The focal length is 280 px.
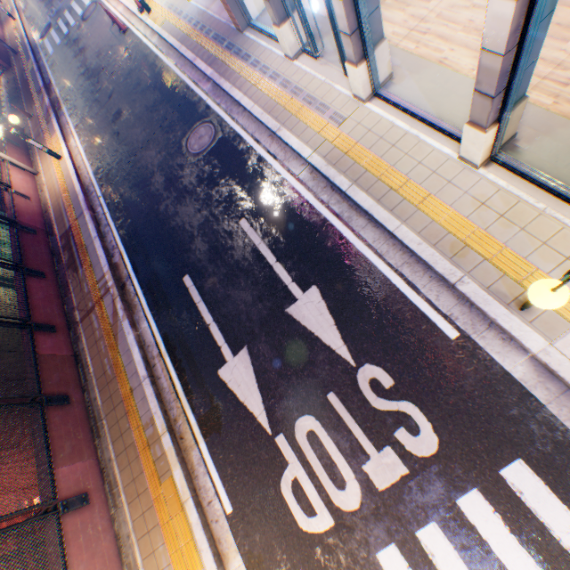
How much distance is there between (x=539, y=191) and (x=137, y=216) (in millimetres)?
9965

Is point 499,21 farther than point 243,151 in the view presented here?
No

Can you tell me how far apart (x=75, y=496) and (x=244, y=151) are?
29.1ft

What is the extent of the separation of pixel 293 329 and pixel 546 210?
4.54m

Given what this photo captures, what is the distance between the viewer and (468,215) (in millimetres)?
4750

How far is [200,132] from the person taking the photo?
8.95 meters

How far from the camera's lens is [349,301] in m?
5.46

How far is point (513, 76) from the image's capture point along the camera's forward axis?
3.46 metres

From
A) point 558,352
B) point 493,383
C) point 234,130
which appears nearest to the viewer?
point 558,352

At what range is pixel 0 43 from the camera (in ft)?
71.3

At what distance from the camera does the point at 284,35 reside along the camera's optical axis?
7066 mm

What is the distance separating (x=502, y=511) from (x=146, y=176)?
1164 cm

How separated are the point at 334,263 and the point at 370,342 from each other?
5.62ft

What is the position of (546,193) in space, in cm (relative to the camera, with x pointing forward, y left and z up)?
(436, -400, 140)

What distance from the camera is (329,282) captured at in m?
5.73

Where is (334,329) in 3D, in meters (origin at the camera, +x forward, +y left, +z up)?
(5.44, -0.94, -0.84)

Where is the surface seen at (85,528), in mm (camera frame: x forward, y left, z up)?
(5715, 4009, -4884)

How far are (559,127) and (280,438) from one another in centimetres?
702

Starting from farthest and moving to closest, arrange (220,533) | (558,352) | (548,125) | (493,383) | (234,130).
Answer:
(234,130)
(220,533)
(548,125)
(493,383)
(558,352)

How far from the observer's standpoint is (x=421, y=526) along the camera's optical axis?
13.5ft

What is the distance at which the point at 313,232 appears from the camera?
6203 millimetres

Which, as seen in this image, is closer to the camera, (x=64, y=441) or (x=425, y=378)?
(x=425, y=378)
